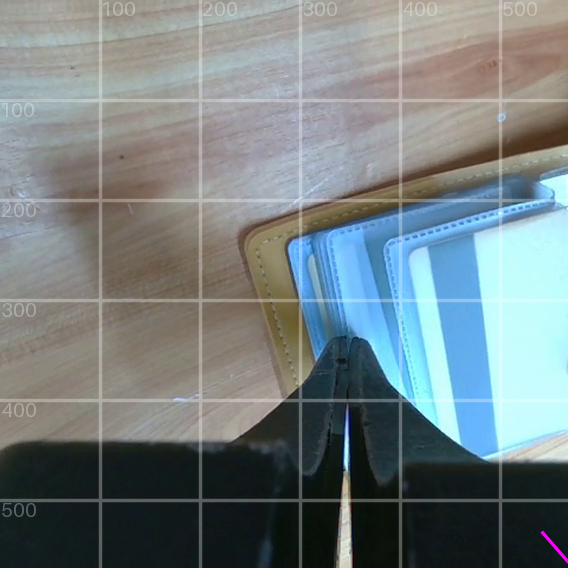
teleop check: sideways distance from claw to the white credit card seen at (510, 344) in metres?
right by 0.049
